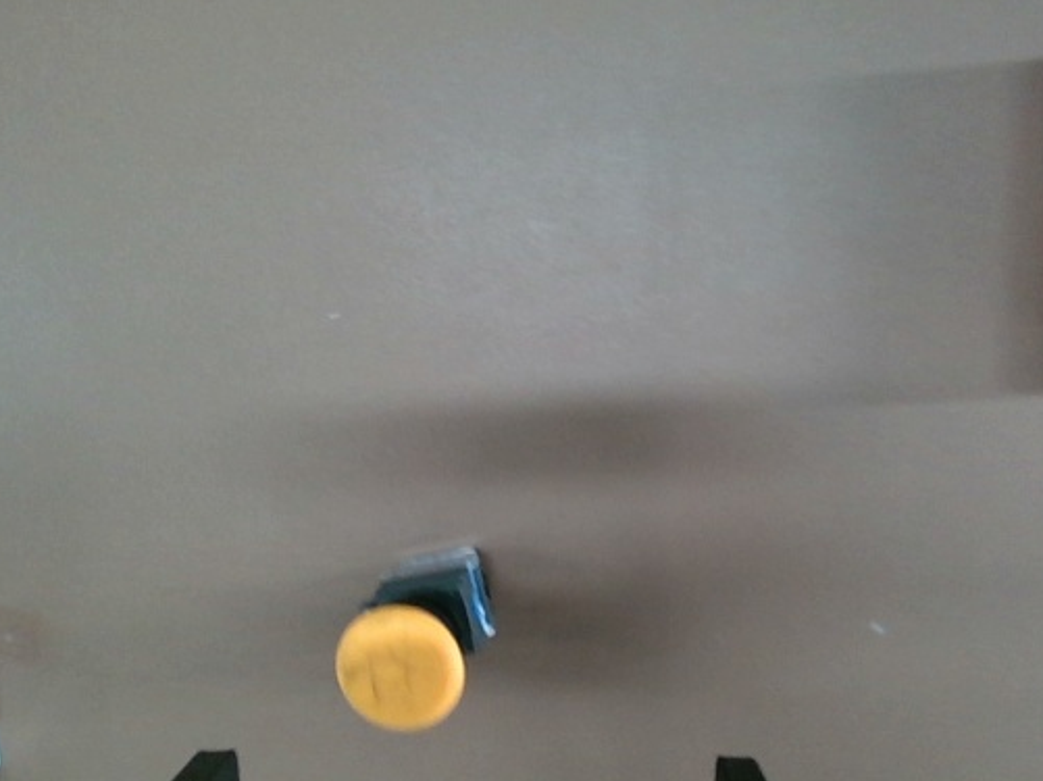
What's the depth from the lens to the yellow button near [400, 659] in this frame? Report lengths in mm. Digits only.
239
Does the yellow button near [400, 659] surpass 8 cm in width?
no
